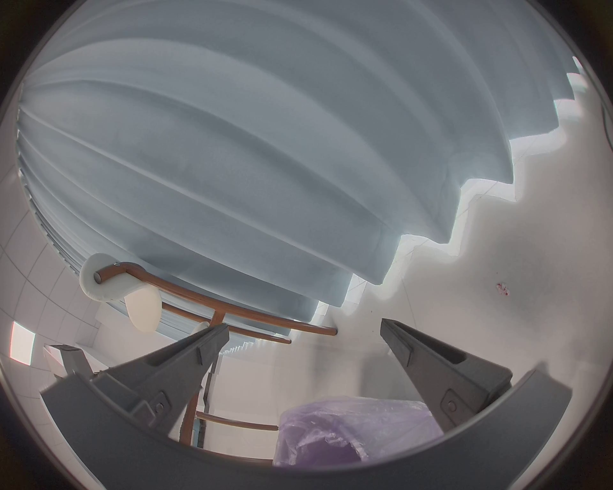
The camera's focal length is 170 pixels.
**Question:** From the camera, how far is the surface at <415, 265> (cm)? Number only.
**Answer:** 39.7

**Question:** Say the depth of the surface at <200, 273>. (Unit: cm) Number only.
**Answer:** 50.8

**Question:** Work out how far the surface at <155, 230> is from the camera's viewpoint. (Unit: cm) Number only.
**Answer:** 33.1

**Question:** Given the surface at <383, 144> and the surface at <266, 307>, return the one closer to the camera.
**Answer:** surface at <383, 144>

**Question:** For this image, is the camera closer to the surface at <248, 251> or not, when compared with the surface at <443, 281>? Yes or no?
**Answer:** no

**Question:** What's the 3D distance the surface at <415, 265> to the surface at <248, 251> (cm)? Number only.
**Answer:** 45.2

